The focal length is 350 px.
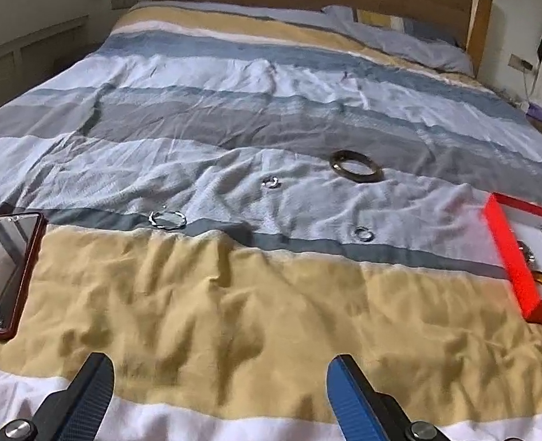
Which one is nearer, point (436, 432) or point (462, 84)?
point (436, 432)

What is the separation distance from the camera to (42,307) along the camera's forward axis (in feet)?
0.87

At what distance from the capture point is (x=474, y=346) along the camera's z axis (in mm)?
269

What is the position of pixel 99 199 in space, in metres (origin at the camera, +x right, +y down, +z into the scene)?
(-0.193, -0.028, 0.369)

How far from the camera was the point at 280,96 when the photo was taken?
2.331 ft

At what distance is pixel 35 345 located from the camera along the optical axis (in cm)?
23.3

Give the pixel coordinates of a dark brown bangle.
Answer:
[356,164]

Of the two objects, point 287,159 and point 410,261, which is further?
point 287,159

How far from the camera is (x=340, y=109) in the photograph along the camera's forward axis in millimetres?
687

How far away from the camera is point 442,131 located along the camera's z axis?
0.71 m

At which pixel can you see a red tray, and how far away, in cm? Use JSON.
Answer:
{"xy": [499, 242], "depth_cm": 40.6}

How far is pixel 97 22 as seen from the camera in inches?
68.04

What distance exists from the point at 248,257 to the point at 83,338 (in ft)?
0.54

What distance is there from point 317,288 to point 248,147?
0.873 ft

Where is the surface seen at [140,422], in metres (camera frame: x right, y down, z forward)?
(-0.084, 0.134, 0.195)

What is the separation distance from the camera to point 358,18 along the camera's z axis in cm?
155.2

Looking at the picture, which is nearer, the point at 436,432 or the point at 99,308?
the point at 436,432

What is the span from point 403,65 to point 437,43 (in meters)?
0.43

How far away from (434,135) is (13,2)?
68.23 inches
